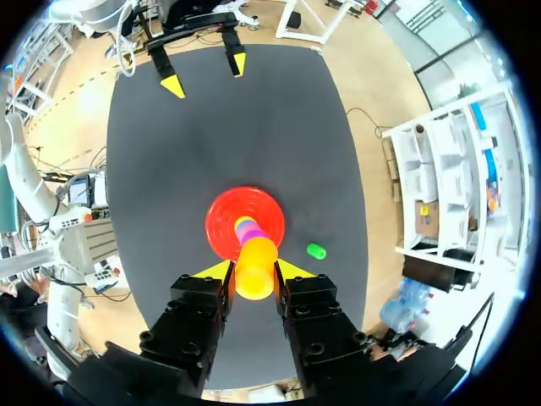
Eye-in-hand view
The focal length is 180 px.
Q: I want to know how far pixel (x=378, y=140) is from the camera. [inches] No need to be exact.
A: 50 in
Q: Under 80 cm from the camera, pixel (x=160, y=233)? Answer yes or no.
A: yes
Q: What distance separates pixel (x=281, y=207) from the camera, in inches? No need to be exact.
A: 16 in
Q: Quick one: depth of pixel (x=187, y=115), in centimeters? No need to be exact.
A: 37 cm
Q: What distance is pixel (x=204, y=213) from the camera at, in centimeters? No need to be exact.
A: 38 cm
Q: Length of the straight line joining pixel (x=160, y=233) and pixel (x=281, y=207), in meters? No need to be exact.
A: 0.29 m
